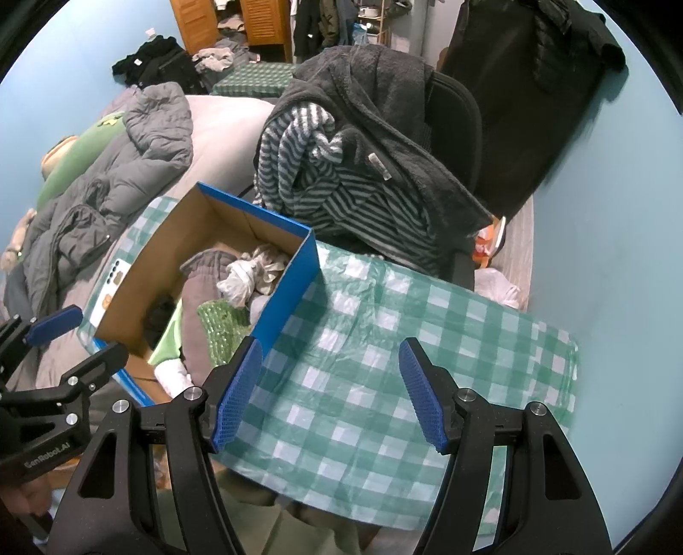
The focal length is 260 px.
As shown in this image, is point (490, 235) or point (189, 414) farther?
point (490, 235)

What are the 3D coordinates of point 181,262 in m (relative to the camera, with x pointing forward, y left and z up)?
(0.411, 0.263, 0.024)

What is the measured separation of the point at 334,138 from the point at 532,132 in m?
0.744

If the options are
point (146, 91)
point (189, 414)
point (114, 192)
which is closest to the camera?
point (189, 414)

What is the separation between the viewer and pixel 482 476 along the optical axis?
4.5 cm

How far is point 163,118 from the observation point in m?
0.883

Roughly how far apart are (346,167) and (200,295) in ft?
1.185

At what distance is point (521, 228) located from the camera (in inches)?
34.35

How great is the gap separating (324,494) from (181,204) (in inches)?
19.05

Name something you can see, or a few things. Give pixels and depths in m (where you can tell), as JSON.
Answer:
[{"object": "box", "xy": [295, 278], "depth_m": 0.329}, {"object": "bare cloth", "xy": [383, 341], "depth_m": 0.366}, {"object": "blue wall", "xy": [597, 213]}]

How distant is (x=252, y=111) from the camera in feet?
3.355

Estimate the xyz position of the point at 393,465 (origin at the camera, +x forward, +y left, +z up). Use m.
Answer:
(0.292, -0.088, -0.265)

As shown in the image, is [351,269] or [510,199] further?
[510,199]

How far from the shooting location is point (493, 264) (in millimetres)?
1071

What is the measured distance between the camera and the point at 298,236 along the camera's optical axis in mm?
334

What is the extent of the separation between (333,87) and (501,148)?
0.709 metres

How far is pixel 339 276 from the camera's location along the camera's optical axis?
40.8 cm

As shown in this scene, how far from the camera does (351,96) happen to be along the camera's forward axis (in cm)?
39.6
